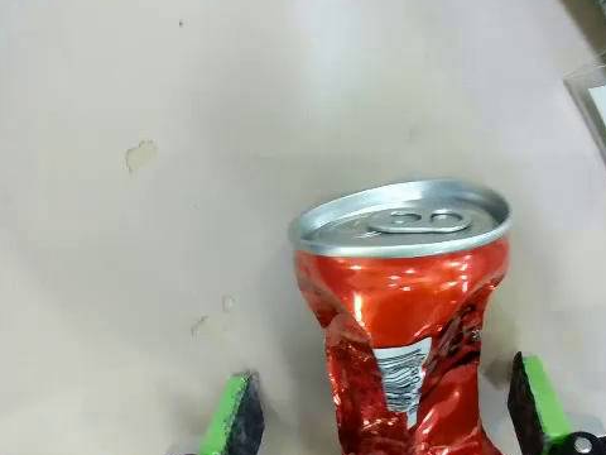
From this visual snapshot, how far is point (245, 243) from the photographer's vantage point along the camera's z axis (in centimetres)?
13.9

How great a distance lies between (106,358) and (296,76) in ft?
0.40

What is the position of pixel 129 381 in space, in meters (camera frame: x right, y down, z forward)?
(-0.066, 0.057, 0.158)

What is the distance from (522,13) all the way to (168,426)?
0.19m

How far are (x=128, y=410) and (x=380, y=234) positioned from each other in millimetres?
128

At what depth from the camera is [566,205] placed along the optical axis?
0.409 feet

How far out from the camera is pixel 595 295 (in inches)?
5.10

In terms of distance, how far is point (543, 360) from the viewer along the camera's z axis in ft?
0.45

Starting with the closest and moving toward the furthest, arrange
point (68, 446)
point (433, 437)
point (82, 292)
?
point (433, 437) → point (82, 292) → point (68, 446)

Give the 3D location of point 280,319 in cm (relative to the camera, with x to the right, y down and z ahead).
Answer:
(-0.7, 2.9, 14.4)

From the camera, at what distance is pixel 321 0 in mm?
120

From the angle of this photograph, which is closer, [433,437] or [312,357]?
[433,437]

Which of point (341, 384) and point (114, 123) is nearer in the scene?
point (341, 384)

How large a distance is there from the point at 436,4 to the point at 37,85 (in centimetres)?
13.1

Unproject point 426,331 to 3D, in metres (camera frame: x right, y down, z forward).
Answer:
(0.024, 0.020, 0.085)

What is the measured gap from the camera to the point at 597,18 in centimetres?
10.9

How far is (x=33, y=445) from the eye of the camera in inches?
6.95

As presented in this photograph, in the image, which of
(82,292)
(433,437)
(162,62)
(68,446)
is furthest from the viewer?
(68,446)

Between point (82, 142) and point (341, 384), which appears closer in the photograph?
point (341, 384)

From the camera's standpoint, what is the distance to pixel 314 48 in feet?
0.41

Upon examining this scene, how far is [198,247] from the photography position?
0.14 m

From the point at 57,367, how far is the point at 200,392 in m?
0.06

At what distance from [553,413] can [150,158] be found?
0.14 meters
